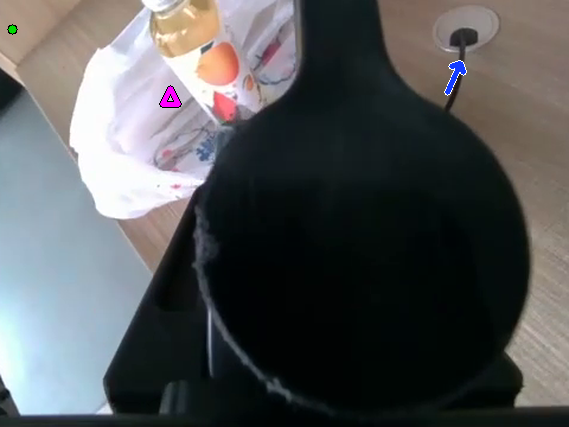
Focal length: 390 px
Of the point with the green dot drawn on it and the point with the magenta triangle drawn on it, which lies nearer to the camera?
The point with the magenta triangle drawn on it
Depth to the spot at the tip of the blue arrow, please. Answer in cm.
38 cm
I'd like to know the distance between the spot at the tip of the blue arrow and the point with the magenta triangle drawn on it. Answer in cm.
32 cm
